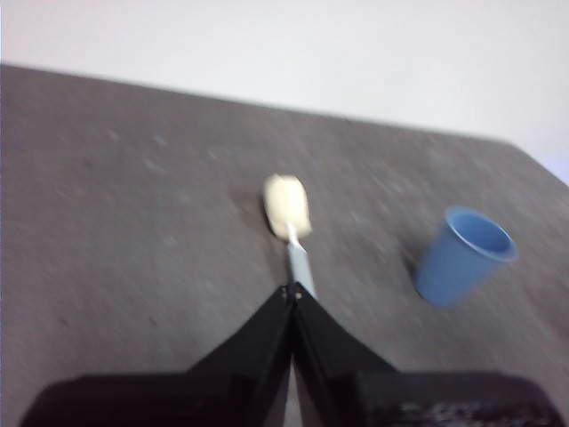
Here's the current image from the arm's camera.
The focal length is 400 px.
Operator: The point at column 513, row 174 is further than the point at column 17, row 395 by how much in mm?
Robot: Around 644 millimeters.
Operator: I want to know how far the brush near column 292, row 221 is from the camera. Measure in mm.
Robot: Around 498 millimeters.
Operator: Which of the point at column 168, row 311 and the cup near column 465, row 256 is the camera farther from?
Robot: The cup near column 465, row 256.
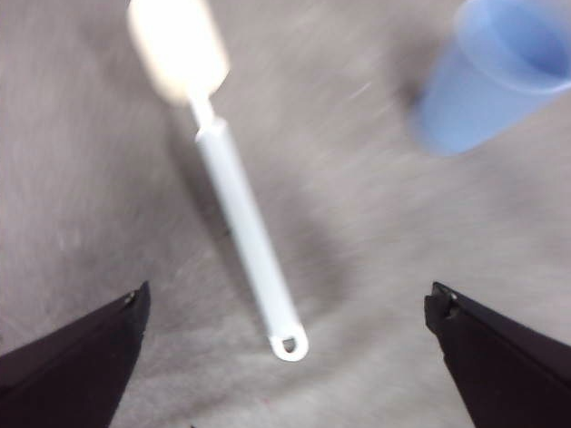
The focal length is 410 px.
Operator: I want to know how far the brush near column 244, row 214 is from the camera. Measure in mm.
Robot: Around 285 millimeters.
Operator: Which of the point at column 314, row 151 and the point at column 215, row 349 is the camera farther from?
Robot: The point at column 314, row 151.
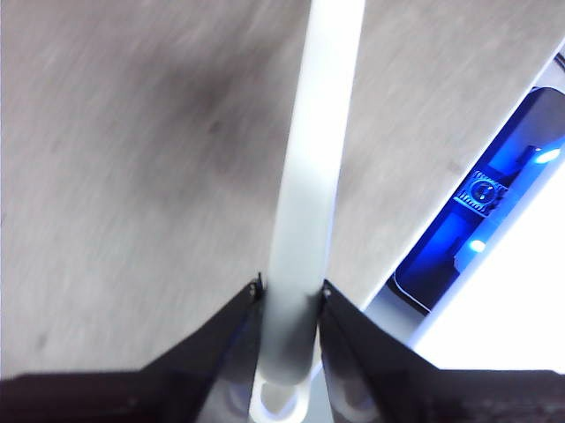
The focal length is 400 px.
Operator: I want to know how far the handle near column 313, row 159 is from the camera. Measure in mm.
Robot: Around 116 millimeters.
Operator: Which of the point at column 293, row 393 and the point at column 97, row 105 is the camera farther from?
Robot: The point at column 97, row 105.
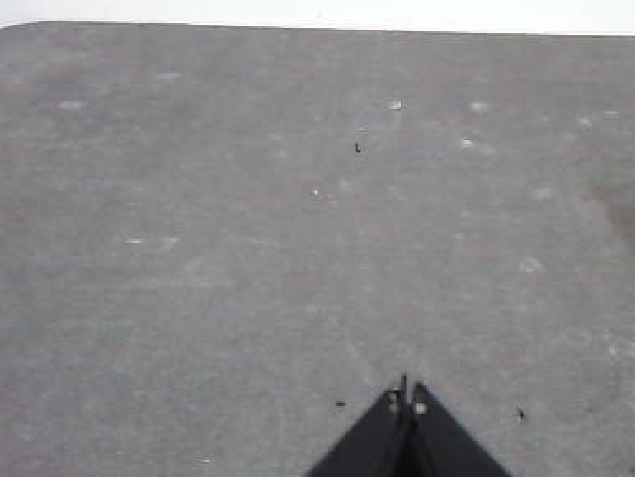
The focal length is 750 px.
Operator: I want to know how far the point at column 66, row 400 is from the camera. Measure in mm.
Robot: Around 308 millimeters.
Operator: Which of the point at column 35, row 121 and the point at column 540, row 321 is the camera farther from?
Robot: The point at column 35, row 121.
